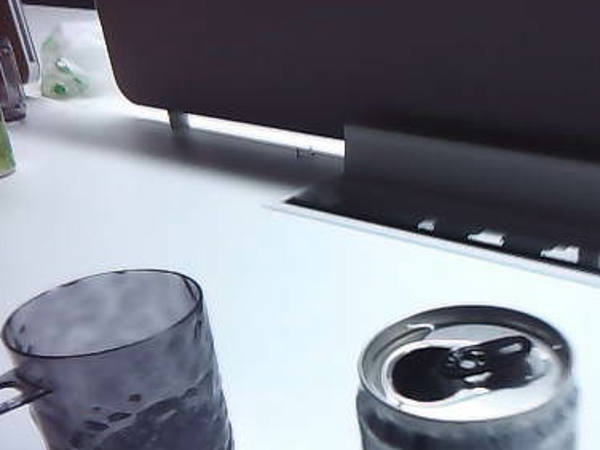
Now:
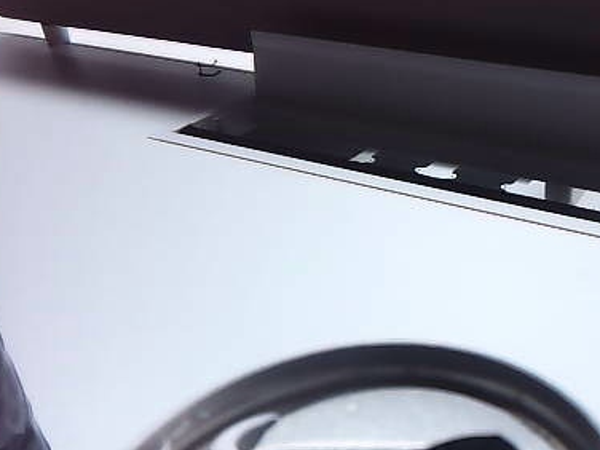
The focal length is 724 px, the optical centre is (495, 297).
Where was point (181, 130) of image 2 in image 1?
[286, 200]
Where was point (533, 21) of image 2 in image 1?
[569, 122]
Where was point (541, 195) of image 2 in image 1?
[574, 259]
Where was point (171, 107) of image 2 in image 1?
[277, 182]
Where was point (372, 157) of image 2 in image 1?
[432, 224]
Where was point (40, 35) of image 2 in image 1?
[165, 120]
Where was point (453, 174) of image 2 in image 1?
[502, 241]
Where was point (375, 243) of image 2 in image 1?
[440, 289]
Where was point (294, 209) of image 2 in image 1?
[377, 263]
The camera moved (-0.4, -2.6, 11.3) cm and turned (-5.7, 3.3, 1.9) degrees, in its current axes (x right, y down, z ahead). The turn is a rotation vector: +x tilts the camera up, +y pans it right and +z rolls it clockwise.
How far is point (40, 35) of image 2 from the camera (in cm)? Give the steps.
Match in image 1: (165, 120)
Lens distortion: small
Without the rotation = (165, 120) rotated by (5.7, -3.3, -1.9) degrees = (95, 48)
Parallax in x = 95 - 40 = 55 px
Pixels from centre = 95 - 495 = -400 px
Depth = (focal length × move right - pixels from centre × move ahead) / parallax = (724 × (-0.4) - (-400) × 11.3) / 55 = (-289.6 - (-4520)) / 55 = 4230.4 / 55 = 76.9 cm
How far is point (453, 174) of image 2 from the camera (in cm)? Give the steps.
Match in image 1: (502, 241)
Lens distortion: small
Without the rotation = (502, 241) rotated by (5.7, -3.3, -1.9) degrees = (457, 168)
Parallax in y = 168 - 174 = -6 px, too small to triangulate
Depth ≈ 47.6 cm
